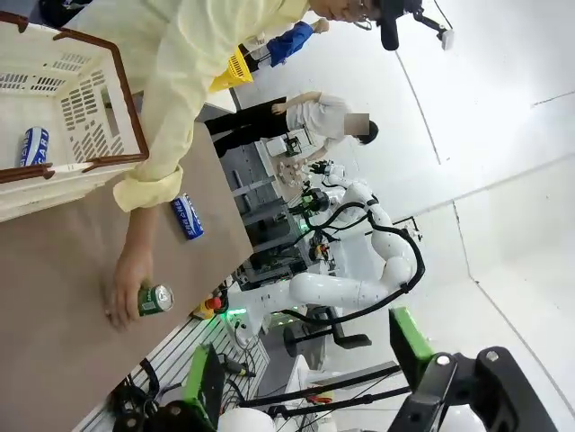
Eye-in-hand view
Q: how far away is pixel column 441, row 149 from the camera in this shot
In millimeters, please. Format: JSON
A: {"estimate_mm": 2880}
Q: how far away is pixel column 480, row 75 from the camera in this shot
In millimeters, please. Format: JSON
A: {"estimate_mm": 2579}
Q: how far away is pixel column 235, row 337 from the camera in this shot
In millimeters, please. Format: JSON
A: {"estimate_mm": 1081}
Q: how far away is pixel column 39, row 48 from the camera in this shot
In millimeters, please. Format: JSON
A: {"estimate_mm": 368}
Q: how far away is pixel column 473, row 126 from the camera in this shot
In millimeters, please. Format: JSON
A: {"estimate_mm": 2735}
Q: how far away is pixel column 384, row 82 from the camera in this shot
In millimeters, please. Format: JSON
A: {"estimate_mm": 2881}
